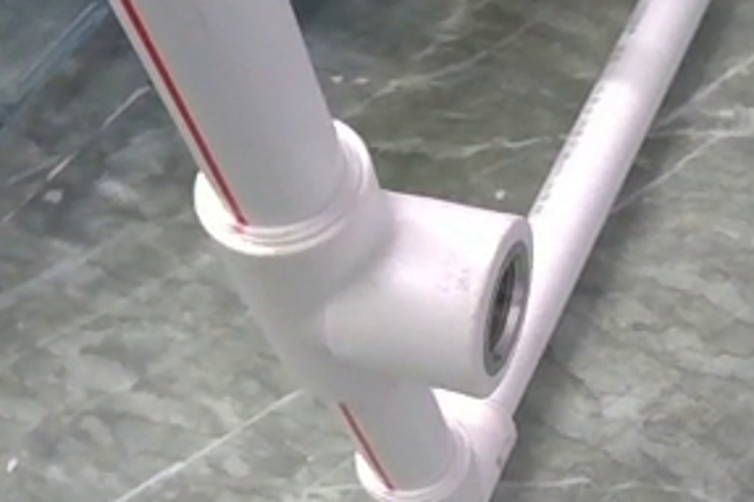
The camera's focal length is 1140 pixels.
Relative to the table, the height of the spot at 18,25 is 7.4 centimeters.
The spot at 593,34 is 0.0 centimeters above the table.
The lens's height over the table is 33.8 centimeters.
